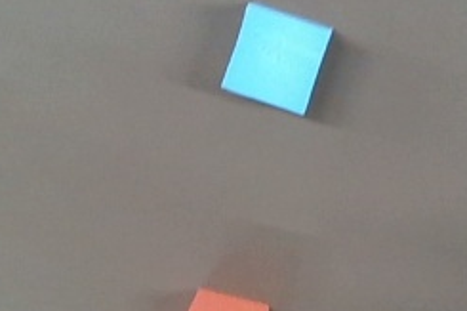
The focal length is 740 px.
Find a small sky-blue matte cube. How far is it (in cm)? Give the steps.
Position in the image: (281, 48)
Edges: (261, 102), (291, 13)
Span in the image = √((291 − 261)² + (102 − 13)²) = 94 px
Actual span ≈ 6.3 cm
Distance = focal length × actual span / span in the image = 740 × 6.3 / 94 = 49.6 cm
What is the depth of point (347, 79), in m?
0.559
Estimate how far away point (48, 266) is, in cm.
61.7
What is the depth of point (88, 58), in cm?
57.1
